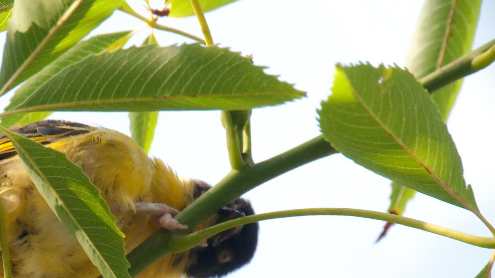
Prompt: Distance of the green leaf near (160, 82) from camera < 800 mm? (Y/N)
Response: Y

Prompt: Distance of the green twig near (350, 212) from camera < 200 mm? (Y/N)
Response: N

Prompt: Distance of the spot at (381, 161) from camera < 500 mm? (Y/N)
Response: Y

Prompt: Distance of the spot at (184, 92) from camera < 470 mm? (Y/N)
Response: Y

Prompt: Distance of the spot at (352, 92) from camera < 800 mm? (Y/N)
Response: Y

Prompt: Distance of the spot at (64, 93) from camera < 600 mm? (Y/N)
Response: Y

